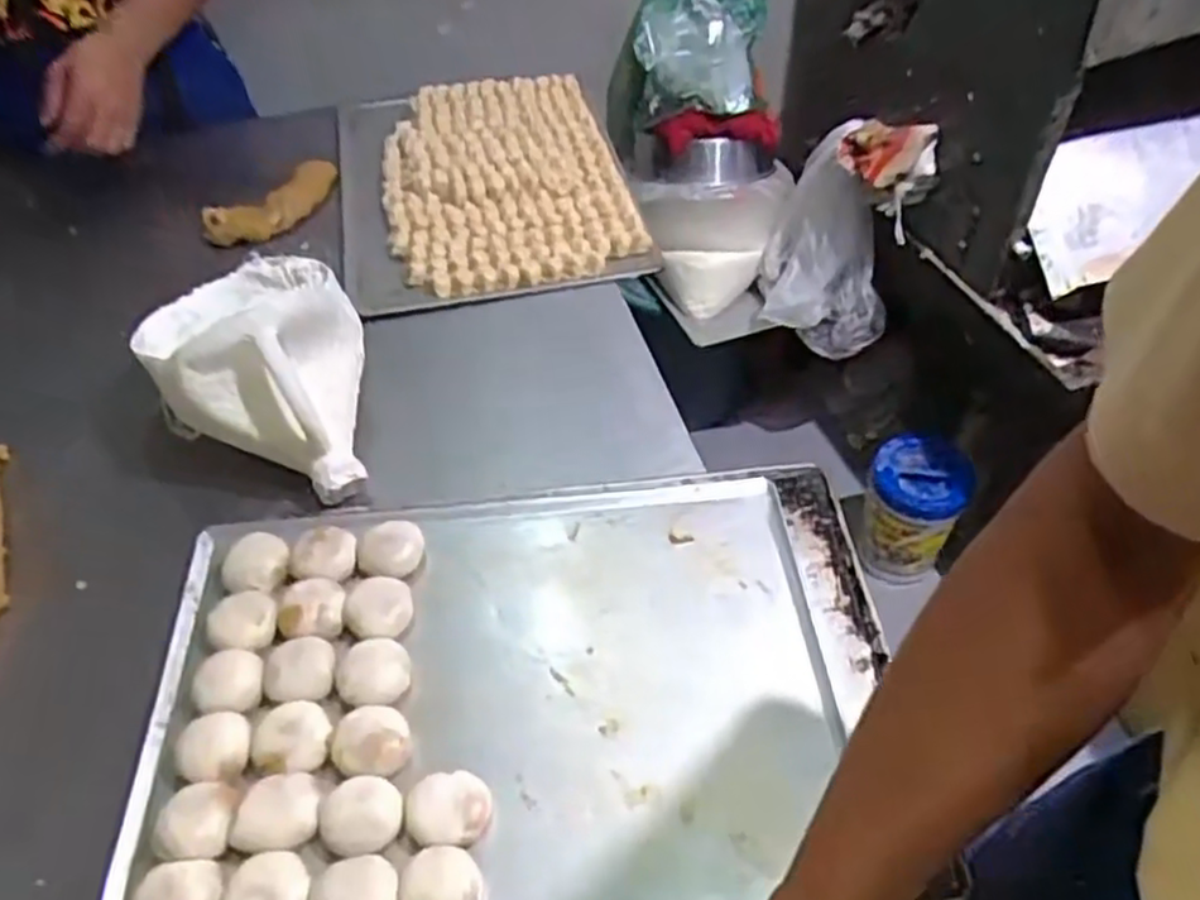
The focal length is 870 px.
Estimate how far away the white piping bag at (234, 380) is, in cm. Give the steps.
Endpoints: (319, 261), (321, 501)
True span ≈ 20.7 cm
Apparent span = √((321 − 319)² + (501 − 261)²) = 240 px
Depth = focal length × true span ÷ apparent span = 870 × 20.7 ÷ 240 = 75.0 cm
